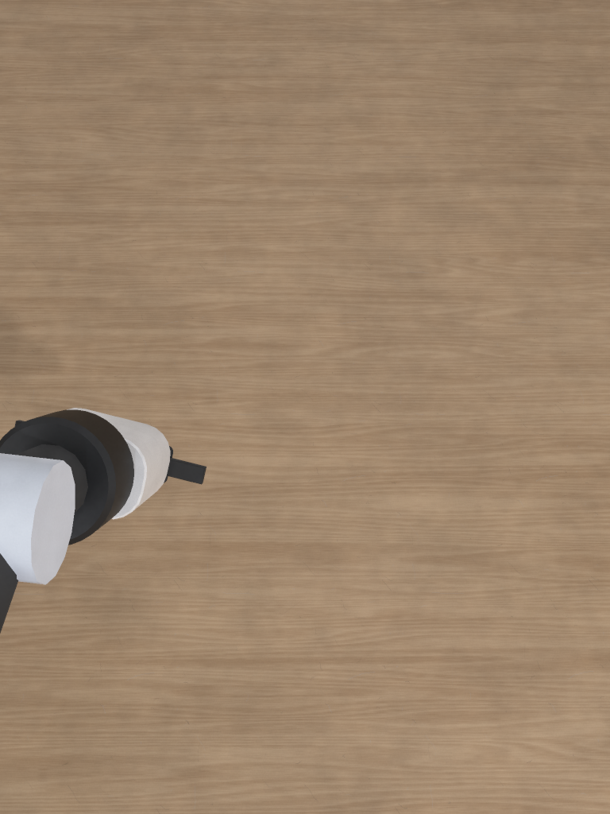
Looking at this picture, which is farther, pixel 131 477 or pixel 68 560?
pixel 68 560

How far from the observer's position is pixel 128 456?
46.4cm

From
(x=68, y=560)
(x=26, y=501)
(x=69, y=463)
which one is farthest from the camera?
(x=68, y=560)

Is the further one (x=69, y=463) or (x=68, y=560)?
(x=68, y=560)

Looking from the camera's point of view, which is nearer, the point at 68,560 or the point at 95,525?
the point at 95,525

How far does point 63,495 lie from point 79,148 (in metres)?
0.698

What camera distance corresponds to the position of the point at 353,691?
0.656 m

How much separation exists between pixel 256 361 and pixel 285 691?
1.017 feet

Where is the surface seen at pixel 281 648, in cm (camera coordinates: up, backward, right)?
(-19.1, -67.3, -1.9)

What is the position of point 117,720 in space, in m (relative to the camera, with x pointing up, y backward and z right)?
(-0.236, -0.642, -0.142)

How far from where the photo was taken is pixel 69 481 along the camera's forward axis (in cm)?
38.0

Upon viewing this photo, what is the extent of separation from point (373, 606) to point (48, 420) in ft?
1.160

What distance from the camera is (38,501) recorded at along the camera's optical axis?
34.3cm

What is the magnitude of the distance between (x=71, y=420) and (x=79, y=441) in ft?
0.043

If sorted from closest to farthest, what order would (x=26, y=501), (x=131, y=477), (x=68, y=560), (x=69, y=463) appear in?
(x=26, y=501) → (x=69, y=463) → (x=131, y=477) → (x=68, y=560)

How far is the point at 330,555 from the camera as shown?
0.714m

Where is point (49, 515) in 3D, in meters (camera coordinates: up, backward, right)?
(-0.046, -0.358, -0.107)

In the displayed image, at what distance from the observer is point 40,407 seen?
2.580 feet

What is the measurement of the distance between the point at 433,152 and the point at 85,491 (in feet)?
2.252

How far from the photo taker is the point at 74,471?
1.380 feet

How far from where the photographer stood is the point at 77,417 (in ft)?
1.468

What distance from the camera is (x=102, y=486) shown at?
43.5 cm

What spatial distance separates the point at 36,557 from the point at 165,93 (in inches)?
31.66
